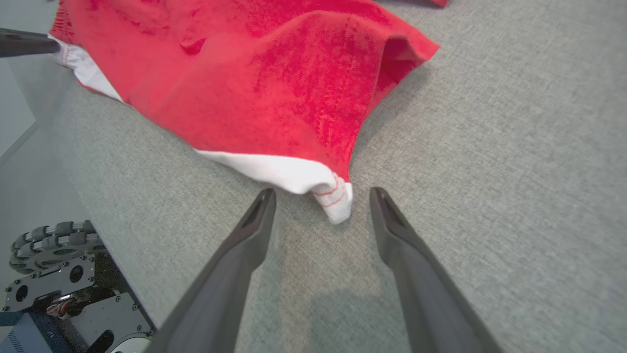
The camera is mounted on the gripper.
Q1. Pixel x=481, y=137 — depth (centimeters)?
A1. It's 11.6 cm away.

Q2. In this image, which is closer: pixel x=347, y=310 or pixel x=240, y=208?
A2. Looks like pixel x=347, y=310.

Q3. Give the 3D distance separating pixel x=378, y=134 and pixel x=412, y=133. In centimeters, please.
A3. About 1.7 cm apart.

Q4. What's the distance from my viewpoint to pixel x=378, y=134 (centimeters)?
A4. 12.5 cm, roughly.

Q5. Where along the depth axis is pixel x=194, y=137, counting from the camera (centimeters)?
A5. That's 10.3 cm.

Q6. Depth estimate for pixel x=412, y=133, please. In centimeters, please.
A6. 12.2 cm from the camera.

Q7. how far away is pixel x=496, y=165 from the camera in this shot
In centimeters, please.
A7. Looks like 11.0 cm.

